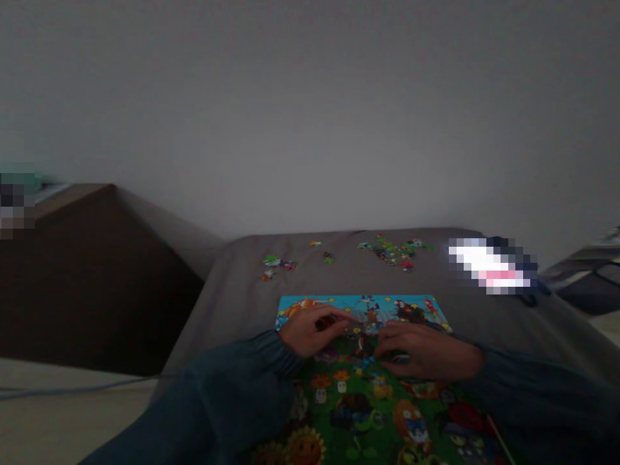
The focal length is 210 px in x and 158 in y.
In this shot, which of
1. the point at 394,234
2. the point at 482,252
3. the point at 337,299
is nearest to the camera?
the point at 337,299

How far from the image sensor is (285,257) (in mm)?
508

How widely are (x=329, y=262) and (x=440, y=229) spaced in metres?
0.352

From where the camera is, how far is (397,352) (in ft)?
1.016

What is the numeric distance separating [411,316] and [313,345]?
0.201 metres

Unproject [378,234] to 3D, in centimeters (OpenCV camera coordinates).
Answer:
(19.0, 0.8, 56.1)

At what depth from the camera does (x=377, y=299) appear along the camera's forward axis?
1.303 feet

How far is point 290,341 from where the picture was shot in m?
0.271

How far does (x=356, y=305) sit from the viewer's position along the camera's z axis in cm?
38.7

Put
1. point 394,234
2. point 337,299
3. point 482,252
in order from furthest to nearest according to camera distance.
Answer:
1. point 394,234
2. point 482,252
3. point 337,299

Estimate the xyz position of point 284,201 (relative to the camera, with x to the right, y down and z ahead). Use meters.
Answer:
(-0.074, -0.124, 0.617)

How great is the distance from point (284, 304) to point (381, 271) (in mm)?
228

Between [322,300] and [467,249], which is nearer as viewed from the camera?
[322,300]

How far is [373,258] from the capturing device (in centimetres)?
48.9

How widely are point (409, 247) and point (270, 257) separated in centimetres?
35.0

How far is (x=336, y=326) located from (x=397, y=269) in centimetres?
23.6

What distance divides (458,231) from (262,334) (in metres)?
0.588

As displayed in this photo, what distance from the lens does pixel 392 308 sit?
378 millimetres

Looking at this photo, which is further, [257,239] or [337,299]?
[257,239]

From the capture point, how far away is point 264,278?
0.456 metres

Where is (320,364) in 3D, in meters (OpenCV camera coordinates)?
(0.016, 0.263, 0.308)

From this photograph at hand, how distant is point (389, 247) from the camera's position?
519 millimetres
